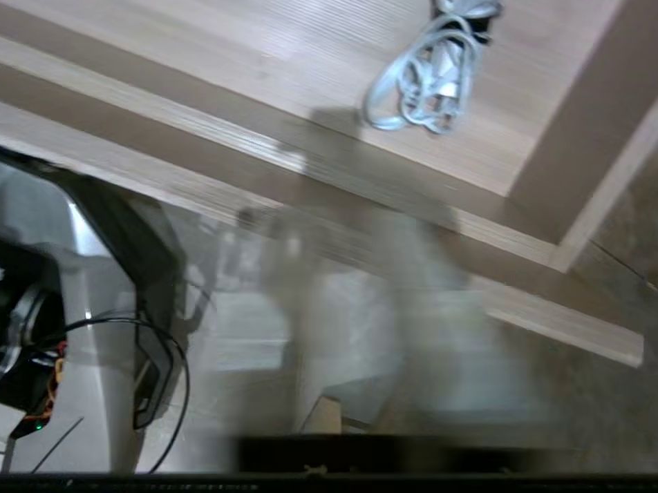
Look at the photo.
Determine whether pixel <460, 152> is located at a distance greater than 300 mm from the camera.
1) No
2) Yes
2

In this image, is pixel <488, 33> over 500 mm away from the camera?
1) No
2) Yes
1

If you measured from the camera, would pixel <273, 19> or pixel <80, 293> be closer?
1) pixel <80, 293>
2) pixel <273, 19>
2

Please verify whether the lens is less than 260 mm from pixel <57, 398>.
1) Yes
2) No
2

Does pixel <502, 19> fall at a range of less than 510 mm from the camera?
1) Yes
2) No
1

